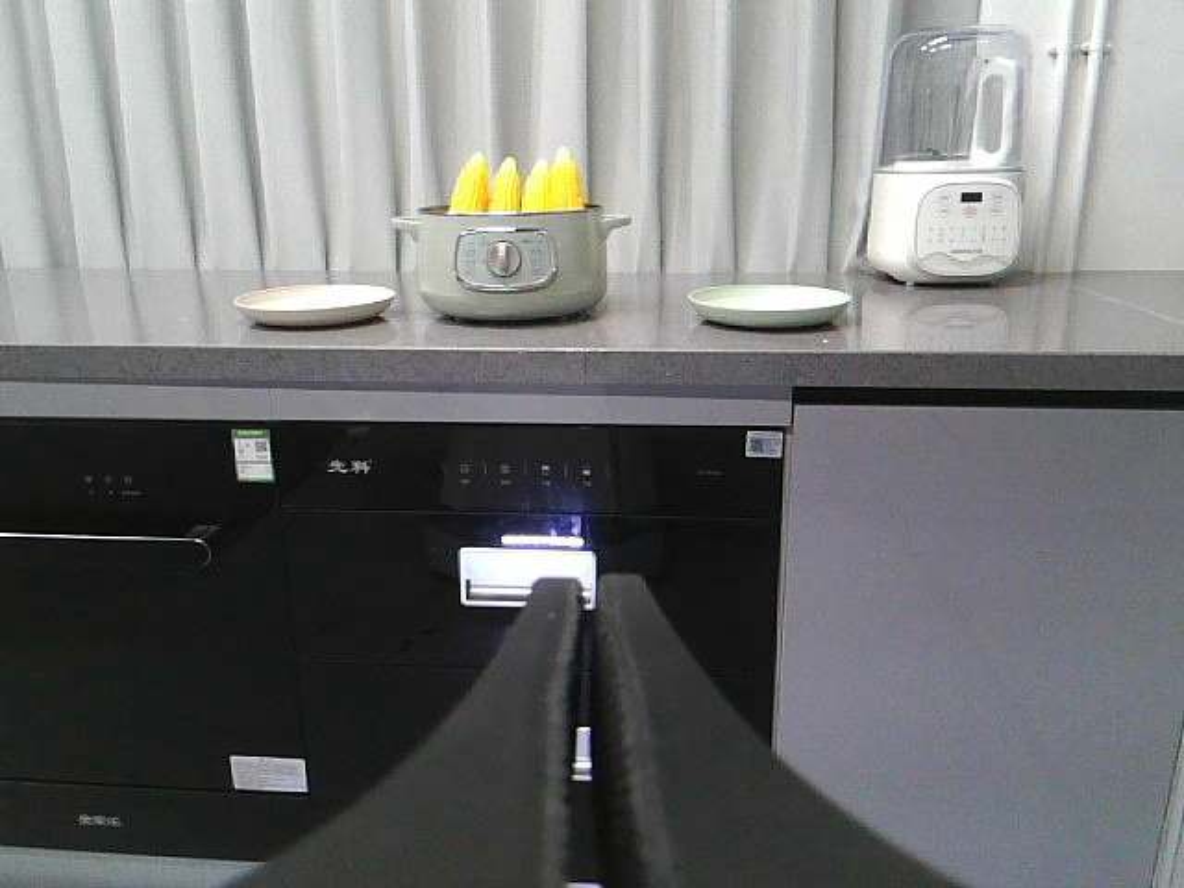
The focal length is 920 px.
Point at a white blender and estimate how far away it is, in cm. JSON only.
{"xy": [948, 160], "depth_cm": 138.4}
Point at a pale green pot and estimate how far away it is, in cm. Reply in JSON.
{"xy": [509, 259], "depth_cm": 107.3}
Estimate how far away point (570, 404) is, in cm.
102.9
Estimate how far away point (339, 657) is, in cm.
115.4
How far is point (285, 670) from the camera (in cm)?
116.2
